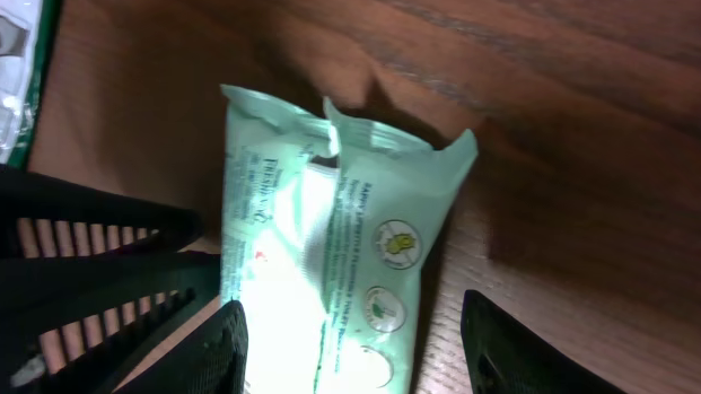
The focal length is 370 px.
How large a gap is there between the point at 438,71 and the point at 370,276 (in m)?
0.064

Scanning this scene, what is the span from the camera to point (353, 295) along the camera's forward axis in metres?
0.108

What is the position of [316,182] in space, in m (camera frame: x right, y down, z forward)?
(-0.010, -0.004, 0.108)

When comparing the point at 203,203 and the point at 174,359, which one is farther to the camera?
the point at 203,203

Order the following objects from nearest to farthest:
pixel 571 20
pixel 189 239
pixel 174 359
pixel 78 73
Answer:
1. pixel 174 359
2. pixel 571 20
3. pixel 189 239
4. pixel 78 73

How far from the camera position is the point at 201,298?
0.421 ft

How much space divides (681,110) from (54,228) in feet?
0.579

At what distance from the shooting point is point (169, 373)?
0.063 metres

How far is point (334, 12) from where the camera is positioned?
121mm

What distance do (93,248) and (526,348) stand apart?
0.433ft

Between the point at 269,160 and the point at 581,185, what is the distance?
0.089 metres

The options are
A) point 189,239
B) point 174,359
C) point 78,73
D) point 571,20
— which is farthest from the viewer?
point 78,73

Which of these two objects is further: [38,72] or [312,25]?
[38,72]

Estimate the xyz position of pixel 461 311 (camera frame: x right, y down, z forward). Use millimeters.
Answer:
(35, 36, 117)

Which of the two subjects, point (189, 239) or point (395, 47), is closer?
point (395, 47)

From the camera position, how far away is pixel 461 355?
119mm

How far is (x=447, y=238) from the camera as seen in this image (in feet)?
0.380

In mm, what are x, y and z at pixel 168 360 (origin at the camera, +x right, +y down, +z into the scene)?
(-32, 29, 65)

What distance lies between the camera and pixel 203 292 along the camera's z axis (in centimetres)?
12.9

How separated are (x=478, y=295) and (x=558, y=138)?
0.159 feet

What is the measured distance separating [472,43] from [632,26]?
0.038m

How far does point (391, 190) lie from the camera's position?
4.10 inches

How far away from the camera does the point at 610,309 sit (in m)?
0.101
